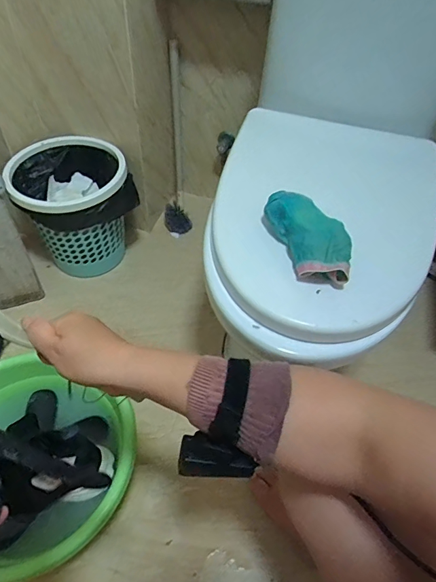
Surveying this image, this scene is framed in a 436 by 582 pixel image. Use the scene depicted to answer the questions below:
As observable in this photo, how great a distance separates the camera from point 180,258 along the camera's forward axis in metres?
1.156

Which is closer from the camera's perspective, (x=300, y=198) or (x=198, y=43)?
(x=300, y=198)

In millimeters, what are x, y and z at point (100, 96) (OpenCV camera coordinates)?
(-263, -437, 910)

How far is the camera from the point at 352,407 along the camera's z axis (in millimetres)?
327

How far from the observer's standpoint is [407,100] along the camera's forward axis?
2.491ft

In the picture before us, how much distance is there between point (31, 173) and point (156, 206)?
12.81 inches

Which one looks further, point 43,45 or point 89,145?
point 89,145

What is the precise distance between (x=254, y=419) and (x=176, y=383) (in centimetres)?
7.3

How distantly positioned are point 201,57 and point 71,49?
12.11 inches

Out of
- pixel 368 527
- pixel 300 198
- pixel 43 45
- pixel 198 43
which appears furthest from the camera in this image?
pixel 198 43

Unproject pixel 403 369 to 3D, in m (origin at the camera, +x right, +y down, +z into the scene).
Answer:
(0.420, 0.178, 0.918)

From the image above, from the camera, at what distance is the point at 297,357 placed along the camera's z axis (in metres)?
0.521

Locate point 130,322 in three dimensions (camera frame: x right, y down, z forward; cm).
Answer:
(-21.4, 7.7, 99.3)

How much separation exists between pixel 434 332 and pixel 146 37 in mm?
973

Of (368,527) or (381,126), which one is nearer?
(368,527)

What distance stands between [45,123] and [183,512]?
3.017 feet

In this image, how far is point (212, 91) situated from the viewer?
1.033m

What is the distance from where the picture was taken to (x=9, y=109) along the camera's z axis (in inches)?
35.98

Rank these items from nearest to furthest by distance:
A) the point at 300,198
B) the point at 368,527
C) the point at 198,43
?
the point at 368,527, the point at 300,198, the point at 198,43

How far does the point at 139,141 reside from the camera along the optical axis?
96.5 centimetres

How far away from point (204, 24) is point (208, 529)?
1048mm

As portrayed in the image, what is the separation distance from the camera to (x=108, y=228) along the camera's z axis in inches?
38.20

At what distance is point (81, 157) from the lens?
1.006 metres
